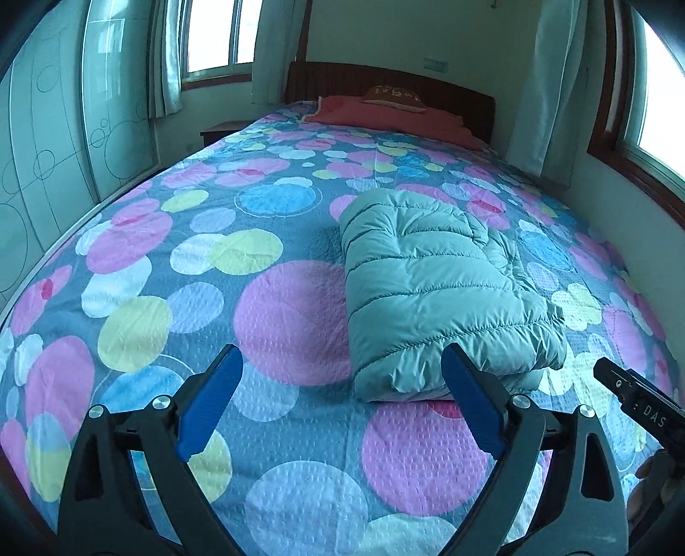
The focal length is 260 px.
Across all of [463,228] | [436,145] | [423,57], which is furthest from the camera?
[423,57]

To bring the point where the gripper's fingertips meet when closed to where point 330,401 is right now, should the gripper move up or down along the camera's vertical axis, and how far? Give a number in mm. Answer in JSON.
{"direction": "down", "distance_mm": 73}

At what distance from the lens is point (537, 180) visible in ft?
3.114

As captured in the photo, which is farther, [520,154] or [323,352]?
[520,154]

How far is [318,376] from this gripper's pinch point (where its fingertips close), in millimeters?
115

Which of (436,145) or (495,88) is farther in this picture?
(495,88)

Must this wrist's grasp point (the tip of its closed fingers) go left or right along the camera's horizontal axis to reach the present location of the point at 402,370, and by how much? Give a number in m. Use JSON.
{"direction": "right", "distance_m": 0.042}

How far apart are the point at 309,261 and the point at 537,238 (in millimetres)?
532

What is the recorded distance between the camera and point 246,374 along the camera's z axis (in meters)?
0.218

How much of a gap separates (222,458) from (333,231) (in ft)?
1.114

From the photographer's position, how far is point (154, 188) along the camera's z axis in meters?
0.482

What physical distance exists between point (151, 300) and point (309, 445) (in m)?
0.240

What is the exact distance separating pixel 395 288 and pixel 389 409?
108 millimetres

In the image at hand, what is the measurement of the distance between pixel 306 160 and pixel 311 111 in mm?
999

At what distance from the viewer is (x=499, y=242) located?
0.321 metres

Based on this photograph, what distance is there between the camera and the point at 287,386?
0.216 meters

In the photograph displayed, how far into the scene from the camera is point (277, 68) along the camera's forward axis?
126.0cm

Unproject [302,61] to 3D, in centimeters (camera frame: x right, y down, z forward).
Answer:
(-28.0, -147.3, 134.1)

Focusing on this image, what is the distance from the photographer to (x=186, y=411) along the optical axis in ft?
0.204

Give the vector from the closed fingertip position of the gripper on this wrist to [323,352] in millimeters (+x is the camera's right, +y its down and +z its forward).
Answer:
(-19, 38, 117)

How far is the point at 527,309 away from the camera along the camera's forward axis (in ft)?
0.646

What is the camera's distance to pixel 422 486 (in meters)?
0.151

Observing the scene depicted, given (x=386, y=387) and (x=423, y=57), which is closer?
(x=386, y=387)

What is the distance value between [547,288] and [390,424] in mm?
376

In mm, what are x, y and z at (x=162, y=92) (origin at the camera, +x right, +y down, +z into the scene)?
(-1442, -1474, 1336)

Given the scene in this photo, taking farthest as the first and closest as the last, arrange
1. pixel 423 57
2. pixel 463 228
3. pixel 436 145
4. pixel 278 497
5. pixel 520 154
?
pixel 423 57
pixel 436 145
pixel 520 154
pixel 463 228
pixel 278 497

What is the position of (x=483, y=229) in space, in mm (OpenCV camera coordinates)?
(197, -67, 329)
